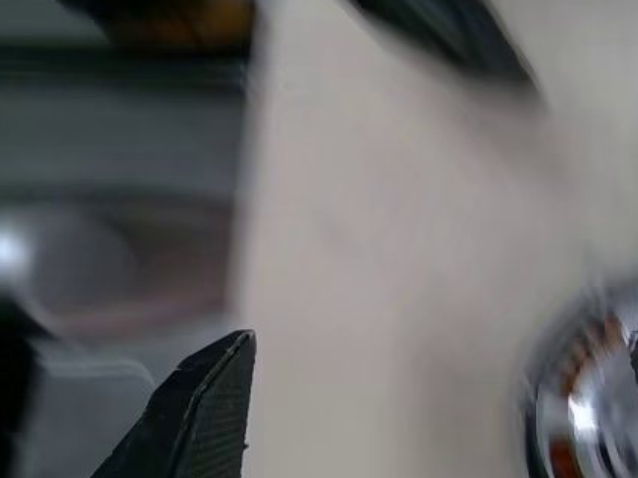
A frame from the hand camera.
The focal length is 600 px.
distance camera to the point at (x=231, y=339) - 4 inches
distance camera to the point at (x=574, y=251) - 8 inches
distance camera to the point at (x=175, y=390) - 3 inches
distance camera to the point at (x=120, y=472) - 3 inches
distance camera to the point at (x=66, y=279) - 16 inches
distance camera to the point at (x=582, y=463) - 6 inches
